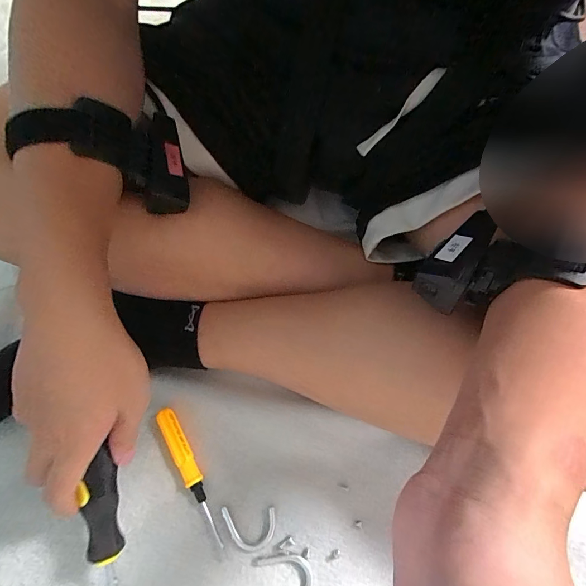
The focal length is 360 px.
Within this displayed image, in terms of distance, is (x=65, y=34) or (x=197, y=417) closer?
(x=65, y=34)

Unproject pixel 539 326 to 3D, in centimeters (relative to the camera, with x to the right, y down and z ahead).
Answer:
(11.5, 1.5, 16.7)

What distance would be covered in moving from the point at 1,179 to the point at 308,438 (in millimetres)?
302

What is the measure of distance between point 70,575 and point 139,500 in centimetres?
6.5

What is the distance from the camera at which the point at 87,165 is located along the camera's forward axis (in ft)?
0.728

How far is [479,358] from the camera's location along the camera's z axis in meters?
0.183

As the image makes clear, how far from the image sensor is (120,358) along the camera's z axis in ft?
0.732

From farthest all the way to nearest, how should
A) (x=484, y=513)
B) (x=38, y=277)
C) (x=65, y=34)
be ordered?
(x=65, y=34) > (x=38, y=277) > (x=484, y=513)

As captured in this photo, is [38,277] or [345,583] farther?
[345,583]

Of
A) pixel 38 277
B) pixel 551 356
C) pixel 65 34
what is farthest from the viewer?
pixel 65 34

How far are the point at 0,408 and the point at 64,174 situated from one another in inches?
8.11

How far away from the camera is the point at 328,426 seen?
0.322m

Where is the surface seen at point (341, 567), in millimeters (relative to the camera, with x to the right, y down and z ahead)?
(39, 219, 285)

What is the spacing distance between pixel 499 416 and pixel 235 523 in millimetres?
242

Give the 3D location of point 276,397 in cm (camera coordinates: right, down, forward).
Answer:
(-1.5, 9.7, 33.2)

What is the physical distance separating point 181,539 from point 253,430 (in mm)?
99

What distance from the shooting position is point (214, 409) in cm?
32.6

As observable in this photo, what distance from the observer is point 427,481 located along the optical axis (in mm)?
146

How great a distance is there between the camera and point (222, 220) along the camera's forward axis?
307mm

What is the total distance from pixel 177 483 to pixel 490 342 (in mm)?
272

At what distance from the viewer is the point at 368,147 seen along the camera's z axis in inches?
12.55

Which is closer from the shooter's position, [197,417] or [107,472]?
[107,472]

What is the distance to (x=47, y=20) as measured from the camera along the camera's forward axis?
0.240 meters
